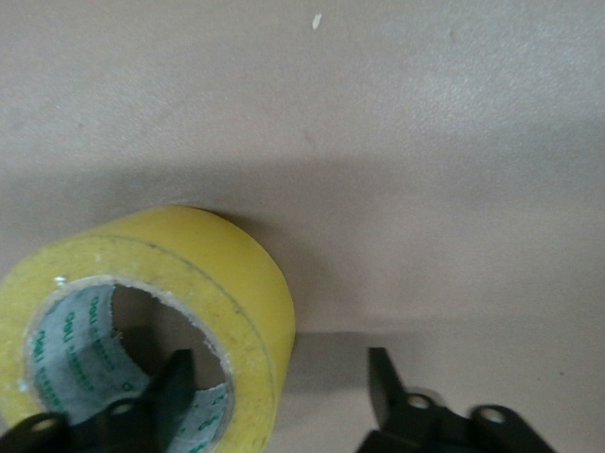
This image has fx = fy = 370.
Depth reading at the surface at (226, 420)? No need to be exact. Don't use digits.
Thirteen centimetres.
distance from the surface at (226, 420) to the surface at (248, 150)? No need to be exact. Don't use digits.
Ten centimetres.
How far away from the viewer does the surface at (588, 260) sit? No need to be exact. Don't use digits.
Fourteen centimetres.
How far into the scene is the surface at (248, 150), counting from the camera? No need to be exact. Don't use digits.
Fifteen centimetres.
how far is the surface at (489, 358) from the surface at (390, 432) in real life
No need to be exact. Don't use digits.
Nine centimetres.
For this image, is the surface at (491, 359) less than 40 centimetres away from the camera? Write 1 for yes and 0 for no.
1
